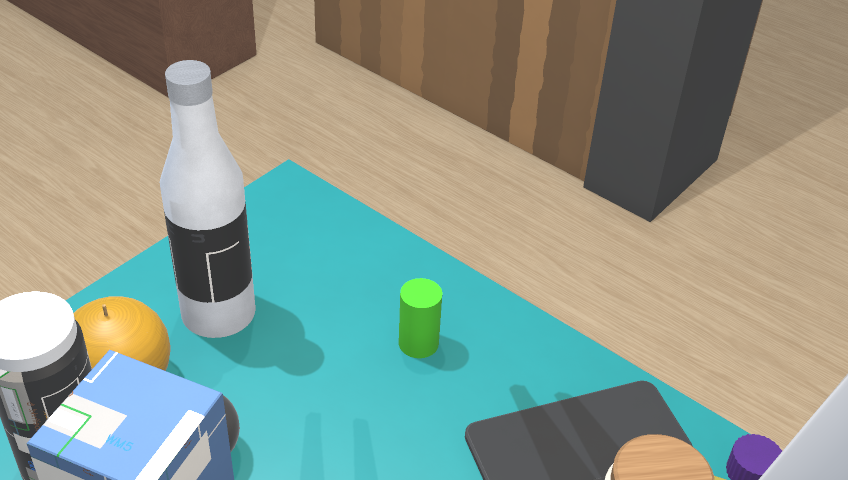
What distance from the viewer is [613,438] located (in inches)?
31.22

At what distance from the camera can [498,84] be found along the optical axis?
221.0 centimetres

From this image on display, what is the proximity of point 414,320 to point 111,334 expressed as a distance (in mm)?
222

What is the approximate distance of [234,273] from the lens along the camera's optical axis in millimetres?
826

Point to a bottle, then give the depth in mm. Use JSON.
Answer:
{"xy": [205, 211], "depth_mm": 773}

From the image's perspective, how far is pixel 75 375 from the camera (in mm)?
682

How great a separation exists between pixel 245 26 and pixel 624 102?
90.2 cm

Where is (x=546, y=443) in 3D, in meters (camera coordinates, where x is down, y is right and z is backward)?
(0.148, 0.089, -0.787)

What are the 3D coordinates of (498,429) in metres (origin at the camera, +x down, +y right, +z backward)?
(0.139, 0.055, -0.795)

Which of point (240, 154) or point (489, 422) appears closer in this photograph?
point (489, 422)

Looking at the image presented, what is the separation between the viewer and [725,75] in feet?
6.71

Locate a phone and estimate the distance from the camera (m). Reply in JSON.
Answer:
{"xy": [569, 434], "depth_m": 0.794}

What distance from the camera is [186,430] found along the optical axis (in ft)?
1.80

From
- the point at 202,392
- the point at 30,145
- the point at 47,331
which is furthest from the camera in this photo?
the point at 30,145

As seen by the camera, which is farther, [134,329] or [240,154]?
[240,154]

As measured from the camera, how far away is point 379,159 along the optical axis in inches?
87.54

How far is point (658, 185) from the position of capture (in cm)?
204.3

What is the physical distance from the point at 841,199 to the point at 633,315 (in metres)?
0.58

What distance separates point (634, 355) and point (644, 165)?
392mm
